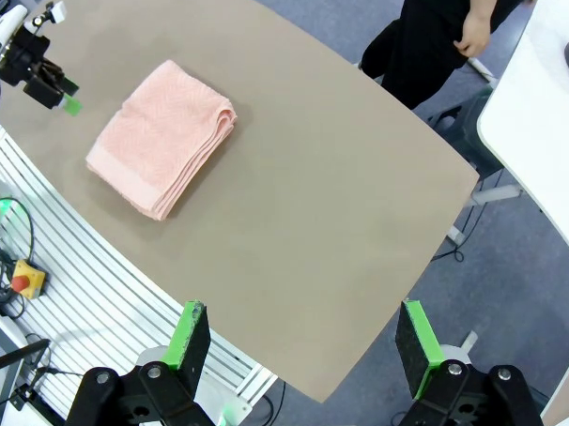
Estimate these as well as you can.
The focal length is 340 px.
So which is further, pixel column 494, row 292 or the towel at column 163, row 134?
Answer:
pixel column 494, row 292
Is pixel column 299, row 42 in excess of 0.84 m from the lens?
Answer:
no
